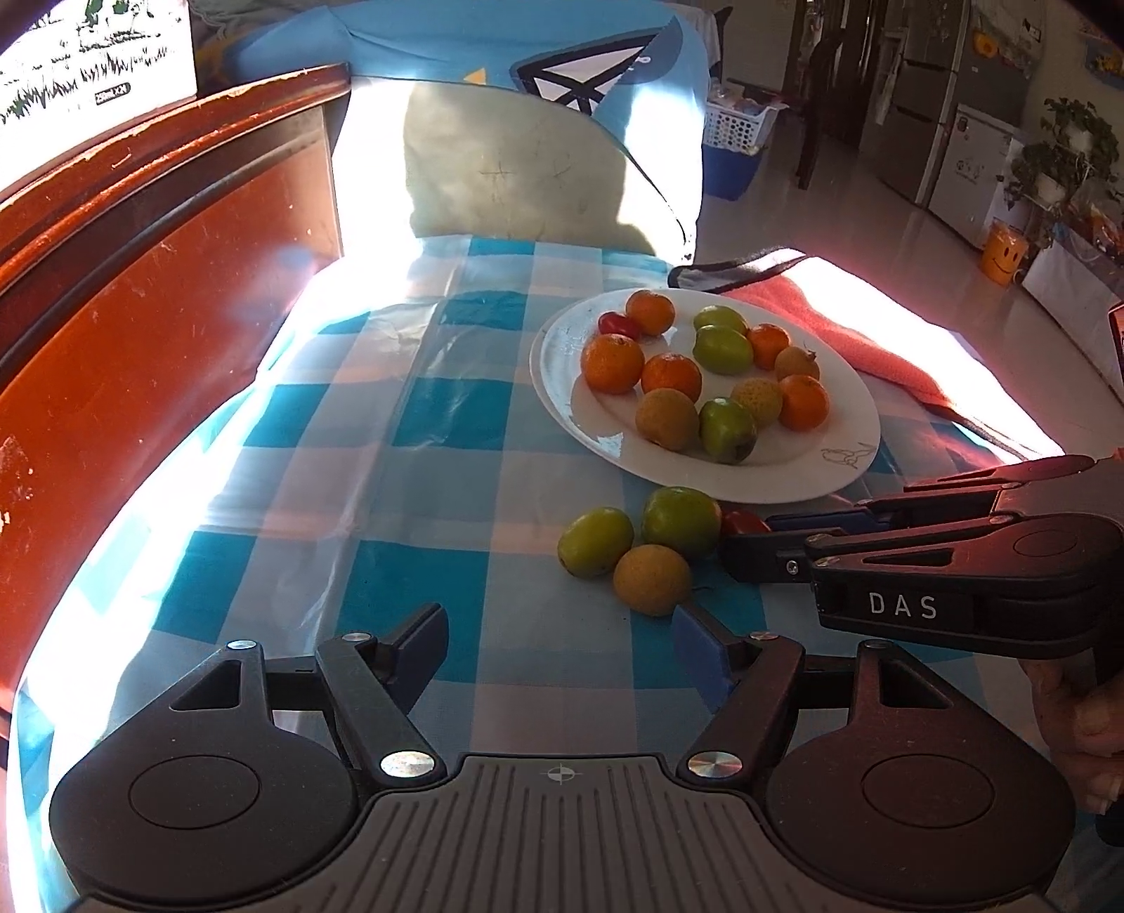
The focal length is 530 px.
Q1. Someone facing the camera is told to glance toward the orange towel at <878, 337>. With 12 o'clock straight ahead, should they glance nearer 3 o'clock or 9 o'clock? Answer in JSON.
A1. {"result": "9 o'clock"}

Q2. Which side of the orange towel at <878, 337> do I nudge, right or left, so it ends up closer to the middle of the image? Answer in JSON.
A2. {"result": "right"}

